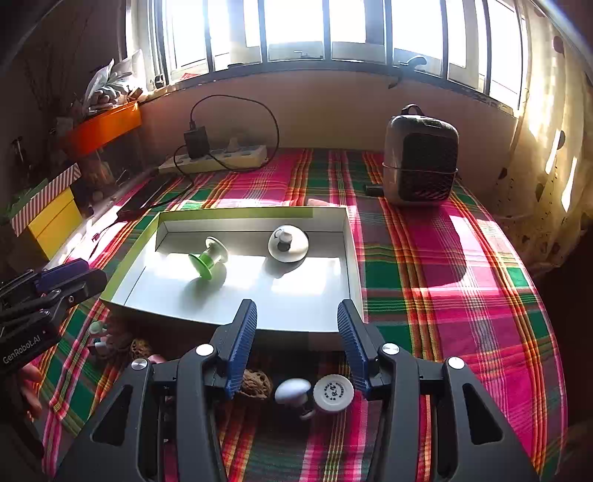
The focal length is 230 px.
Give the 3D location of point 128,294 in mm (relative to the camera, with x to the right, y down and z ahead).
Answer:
(-187, 51, 203)

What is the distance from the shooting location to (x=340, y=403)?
118mm

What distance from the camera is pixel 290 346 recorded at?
0.16m

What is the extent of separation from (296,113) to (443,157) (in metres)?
0.34

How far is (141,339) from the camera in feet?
0.48

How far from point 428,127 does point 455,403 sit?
298mm

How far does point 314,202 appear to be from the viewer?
316mm

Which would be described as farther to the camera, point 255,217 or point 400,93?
point 400,93

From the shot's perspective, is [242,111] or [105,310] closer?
[105,310]

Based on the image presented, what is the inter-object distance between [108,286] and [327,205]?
29.1 cm

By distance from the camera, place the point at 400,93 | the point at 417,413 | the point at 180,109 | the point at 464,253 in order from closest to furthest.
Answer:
the point at 417,413
the point at 464,253
the point at 400,93
the point at 180,109

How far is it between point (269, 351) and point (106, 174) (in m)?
0.58

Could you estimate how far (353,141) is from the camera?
0.48 meters

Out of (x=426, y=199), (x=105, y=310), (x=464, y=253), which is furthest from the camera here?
(x=426, y=199)

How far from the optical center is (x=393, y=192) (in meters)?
0.29

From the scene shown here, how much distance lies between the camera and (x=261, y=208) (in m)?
0.25

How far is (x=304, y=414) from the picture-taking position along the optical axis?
124mm

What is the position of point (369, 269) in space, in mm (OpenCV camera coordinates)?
(76, 21, 224)

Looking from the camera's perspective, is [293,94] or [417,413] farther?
[293,94]

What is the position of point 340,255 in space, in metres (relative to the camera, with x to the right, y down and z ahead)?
(0.048, 0.007, 0.238)

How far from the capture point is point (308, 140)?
1.641ft

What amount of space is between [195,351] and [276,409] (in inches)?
3.87

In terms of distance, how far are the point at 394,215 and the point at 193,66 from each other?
68.5cm
